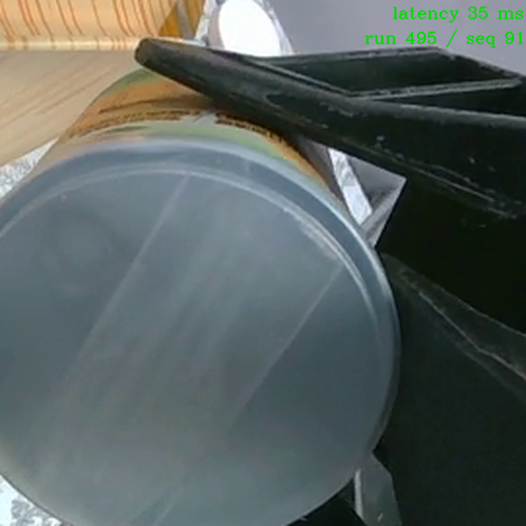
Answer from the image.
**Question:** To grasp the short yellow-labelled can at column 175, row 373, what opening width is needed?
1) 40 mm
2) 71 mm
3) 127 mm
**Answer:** 2

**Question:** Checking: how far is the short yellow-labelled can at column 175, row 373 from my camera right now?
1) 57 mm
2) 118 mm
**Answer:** 2

